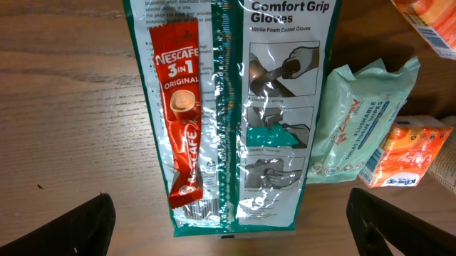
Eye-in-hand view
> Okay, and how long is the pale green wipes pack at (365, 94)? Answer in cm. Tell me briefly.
12.5 cm end to end.
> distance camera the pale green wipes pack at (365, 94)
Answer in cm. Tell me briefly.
Its depth is about 16.8 cm.
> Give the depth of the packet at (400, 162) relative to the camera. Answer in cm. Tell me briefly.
Looks like 21.6 cm.
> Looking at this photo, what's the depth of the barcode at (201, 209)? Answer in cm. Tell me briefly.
About 23.4 cm.
